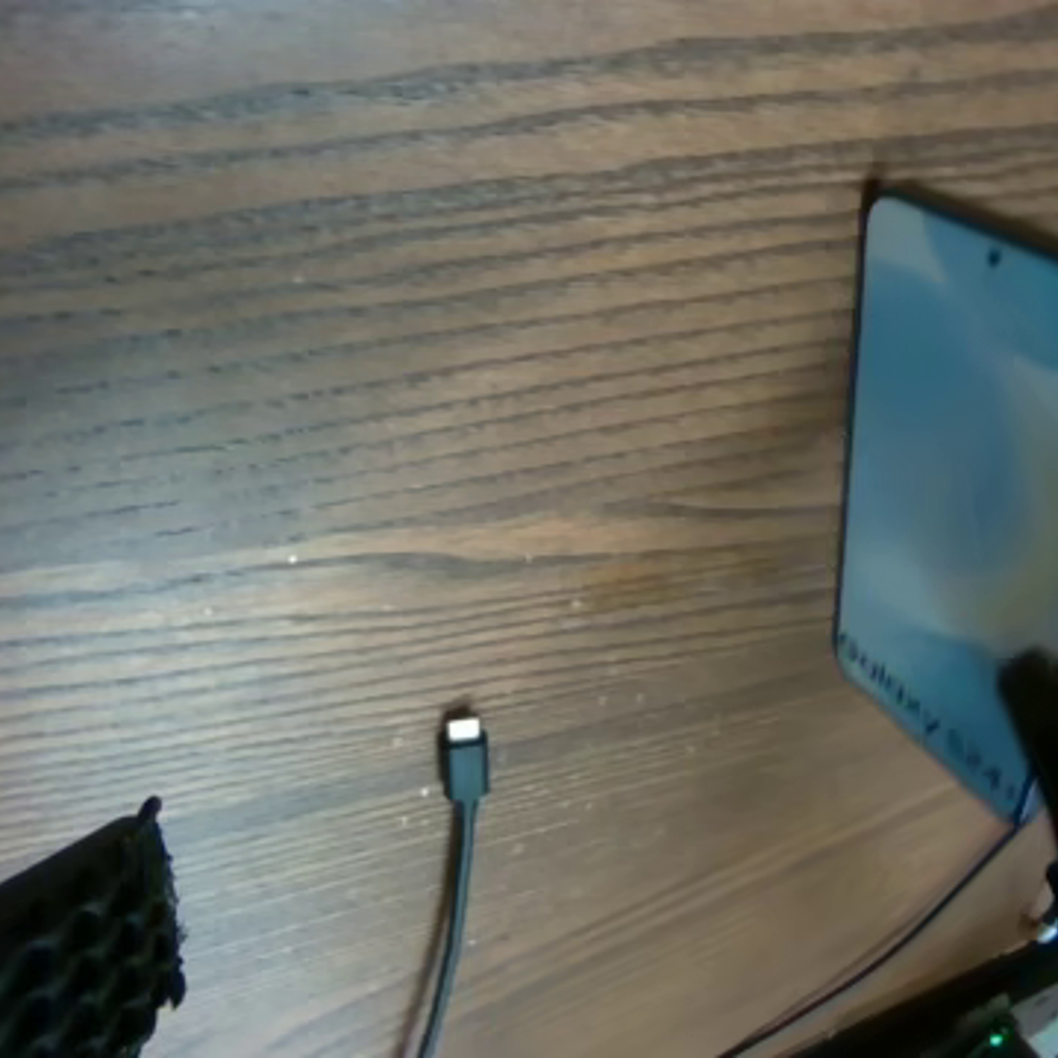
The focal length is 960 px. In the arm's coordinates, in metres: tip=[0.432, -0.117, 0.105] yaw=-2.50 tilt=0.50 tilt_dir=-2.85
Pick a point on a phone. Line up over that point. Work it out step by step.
Phone: pixel (1018, 339)
Where the gripper would land: (309, 394)
Error right in the image: about 0.133 m
Error up in the image: about 0.003 m
Image right, in the arm's axes = (cos(yaw), sin(yaw)) = (cos(-2.50), sin(-2.50)) = (-0.801, -0.598)
Image up, in the arm's axes = (-sin(yaw), cos(yaw)) = (0.598, -0.801)
Move = error right * image right + error up * image up = 0.133 * (-0.801, -0.598) + 0.003 * (0.598, -0.801) = (-0.105, -0.082) m
New position = tip + move = (0.432, -0.117) + (-0.105, -0.082) = (0.327, -0.199) m
Length of the move = sqrt((-0.105)^2 + (-0.082)^2) = 0.133 m
Lined up before moving (within 0.02 m)? 0.133 >= 0.02, so no
